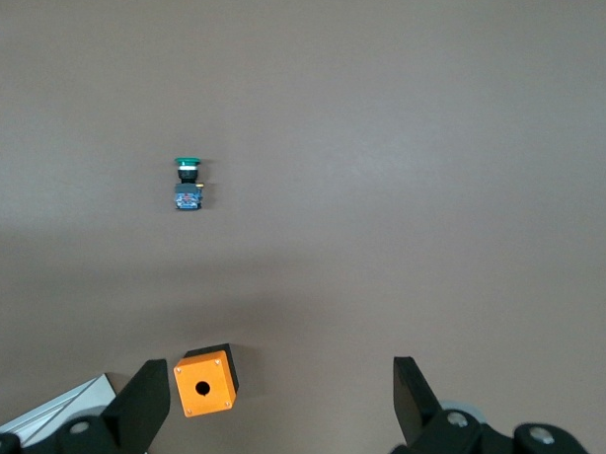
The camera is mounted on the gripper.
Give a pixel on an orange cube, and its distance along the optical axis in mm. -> (206,382), 563 millimeters
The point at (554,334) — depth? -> It's about 607 millimeters away.
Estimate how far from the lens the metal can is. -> There isn't a metal can in this view.
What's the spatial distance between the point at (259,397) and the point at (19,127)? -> Somewhere around 575 millimeters.
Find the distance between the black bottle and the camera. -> I can't find the black bottle in this picture.
